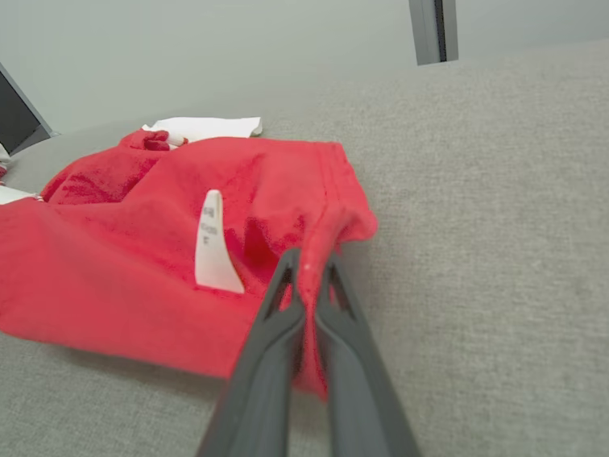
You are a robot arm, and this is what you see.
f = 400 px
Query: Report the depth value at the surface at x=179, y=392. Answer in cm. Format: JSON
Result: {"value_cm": 16.6}
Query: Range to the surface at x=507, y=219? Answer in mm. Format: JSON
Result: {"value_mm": 175}
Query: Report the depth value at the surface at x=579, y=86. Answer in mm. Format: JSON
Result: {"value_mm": 240}
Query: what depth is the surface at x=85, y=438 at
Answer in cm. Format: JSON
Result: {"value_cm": 16.6}
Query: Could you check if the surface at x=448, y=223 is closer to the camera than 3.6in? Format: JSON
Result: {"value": false}
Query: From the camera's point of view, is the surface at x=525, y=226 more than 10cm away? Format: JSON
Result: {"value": true}
